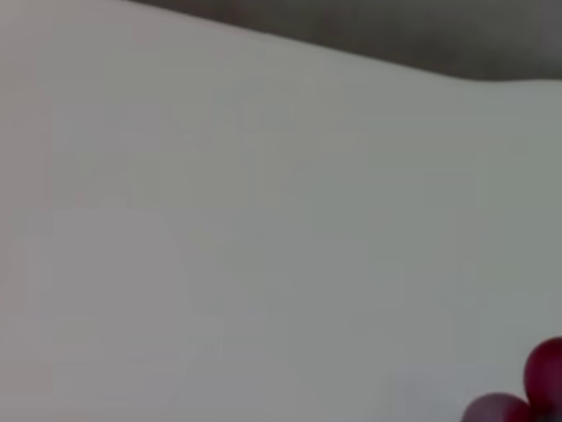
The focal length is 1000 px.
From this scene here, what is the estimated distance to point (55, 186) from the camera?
386mm

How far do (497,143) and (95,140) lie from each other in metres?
0.168

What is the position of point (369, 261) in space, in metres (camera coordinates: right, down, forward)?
(0.032, 0.018, 0.361)

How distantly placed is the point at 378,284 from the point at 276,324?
0.042 meters

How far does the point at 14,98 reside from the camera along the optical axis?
0.435 metres

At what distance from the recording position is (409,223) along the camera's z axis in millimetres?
381

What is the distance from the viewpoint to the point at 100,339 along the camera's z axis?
32.3 cm

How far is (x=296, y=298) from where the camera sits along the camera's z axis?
344mm

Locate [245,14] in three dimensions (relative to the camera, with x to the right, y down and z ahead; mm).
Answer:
(-19, -103, 529)

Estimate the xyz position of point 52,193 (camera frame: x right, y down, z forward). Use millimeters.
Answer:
(-84, -7, 383)

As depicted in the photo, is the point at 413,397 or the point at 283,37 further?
the point at 283,37

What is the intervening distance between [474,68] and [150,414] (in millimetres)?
269

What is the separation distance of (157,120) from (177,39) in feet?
0.233

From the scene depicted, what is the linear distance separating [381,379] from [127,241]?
0.348 feet

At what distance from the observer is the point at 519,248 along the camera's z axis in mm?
373

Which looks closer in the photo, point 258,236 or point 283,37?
point 258,236

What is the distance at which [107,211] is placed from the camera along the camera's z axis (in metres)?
0.376

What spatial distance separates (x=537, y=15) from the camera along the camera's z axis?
1.532 ft

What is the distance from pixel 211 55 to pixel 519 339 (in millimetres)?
215

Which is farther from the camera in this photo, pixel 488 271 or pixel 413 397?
pixel 488 271

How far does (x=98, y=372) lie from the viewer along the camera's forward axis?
311 mm

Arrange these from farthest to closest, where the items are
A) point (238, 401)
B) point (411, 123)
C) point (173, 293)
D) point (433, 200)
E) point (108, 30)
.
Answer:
point (108, 30) → point (411, 123) → point (433, 200) → point (173, 293) → point (238, 401)

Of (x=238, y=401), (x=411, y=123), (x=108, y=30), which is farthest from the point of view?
(x=108, y=30)
